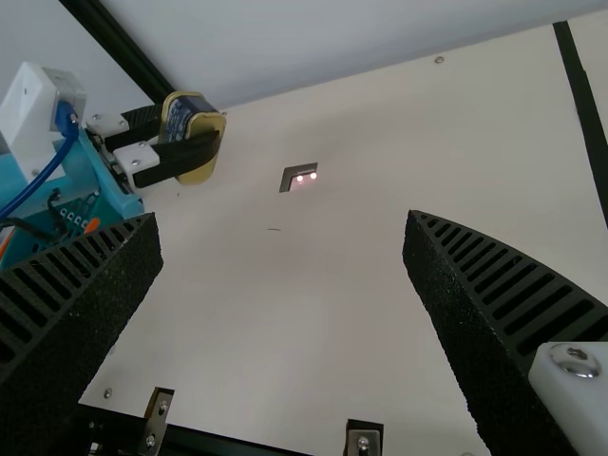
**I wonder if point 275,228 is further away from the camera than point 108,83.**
No.

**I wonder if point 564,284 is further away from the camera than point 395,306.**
No.

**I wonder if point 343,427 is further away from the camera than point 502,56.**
No.

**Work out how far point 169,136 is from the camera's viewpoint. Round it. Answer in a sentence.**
I'd say 35 cm.

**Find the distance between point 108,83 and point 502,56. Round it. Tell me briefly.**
Looks like 82 cm.

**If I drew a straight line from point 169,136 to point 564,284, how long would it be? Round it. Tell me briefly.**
About 34 cm.

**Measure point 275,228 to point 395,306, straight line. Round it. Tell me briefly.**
Straight line: 22 cm.

